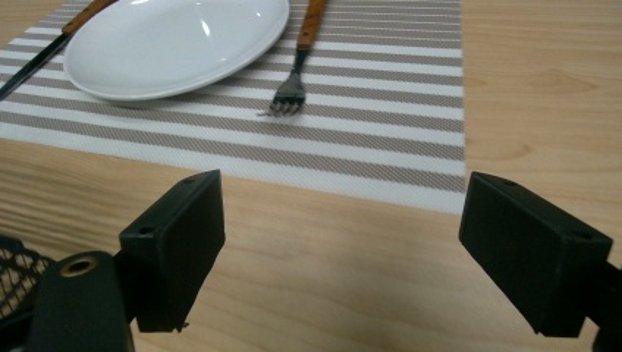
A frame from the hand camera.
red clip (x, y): can't see any red clip
